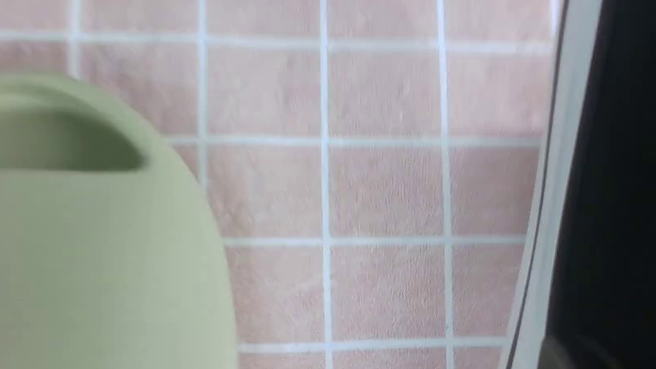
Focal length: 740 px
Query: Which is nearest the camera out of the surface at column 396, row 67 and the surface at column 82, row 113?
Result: the surface at column 82, row 113
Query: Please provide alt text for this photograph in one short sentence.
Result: A close view shows a smooth, rounded object over a surface patterned with a grid of lines, with a dark area along one side.
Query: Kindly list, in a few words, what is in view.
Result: Pale green rounded object, pink surface with white grid lines, white strip, black area
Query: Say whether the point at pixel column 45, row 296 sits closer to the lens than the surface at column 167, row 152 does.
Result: yes
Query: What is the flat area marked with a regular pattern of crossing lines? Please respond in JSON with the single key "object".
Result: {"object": "tile-patterned surface"}
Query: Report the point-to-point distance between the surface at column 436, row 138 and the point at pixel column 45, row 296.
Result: 6 inches
